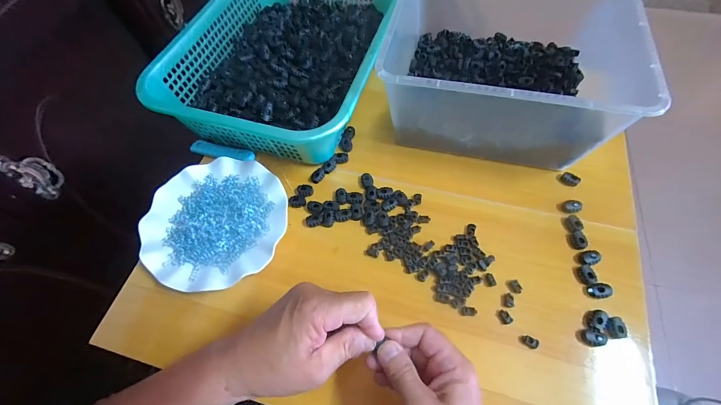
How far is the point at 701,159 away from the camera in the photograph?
136.2 cm

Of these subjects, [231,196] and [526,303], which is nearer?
[526,303]

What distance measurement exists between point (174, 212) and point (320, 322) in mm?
299

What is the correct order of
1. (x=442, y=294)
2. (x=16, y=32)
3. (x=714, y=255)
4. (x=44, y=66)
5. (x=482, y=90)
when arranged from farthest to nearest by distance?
(x=714, y=255)
(x=44, y=66)
(x=16, y=32)
(x=442, y=294)
(x=482, y=90)

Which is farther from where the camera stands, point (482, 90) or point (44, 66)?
point (44, 66)

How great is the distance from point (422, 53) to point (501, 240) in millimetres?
338

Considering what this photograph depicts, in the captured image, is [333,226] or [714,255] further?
[714,255]

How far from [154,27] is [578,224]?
718mm

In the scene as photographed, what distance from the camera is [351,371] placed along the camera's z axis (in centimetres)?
34.9

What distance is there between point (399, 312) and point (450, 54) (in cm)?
43.5

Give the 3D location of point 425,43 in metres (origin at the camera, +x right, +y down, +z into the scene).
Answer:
(0.112, -0.274, 0.564)

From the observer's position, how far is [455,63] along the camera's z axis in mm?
553

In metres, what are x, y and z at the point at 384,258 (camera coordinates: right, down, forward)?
(0.030, 0.070, 0.406)

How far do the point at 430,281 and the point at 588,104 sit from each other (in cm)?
24.7

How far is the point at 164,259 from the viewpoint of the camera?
403 millimetres

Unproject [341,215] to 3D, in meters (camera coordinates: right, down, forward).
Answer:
(-0.025, 0.018, 0.433)

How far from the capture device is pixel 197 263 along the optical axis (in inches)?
15.72

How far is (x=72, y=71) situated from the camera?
0.527m

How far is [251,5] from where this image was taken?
1.946 ft

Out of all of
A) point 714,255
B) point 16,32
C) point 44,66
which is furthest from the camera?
point 714,255

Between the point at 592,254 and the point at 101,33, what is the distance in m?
0.809

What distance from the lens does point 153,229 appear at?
421 mm

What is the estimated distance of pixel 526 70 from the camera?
0.512m
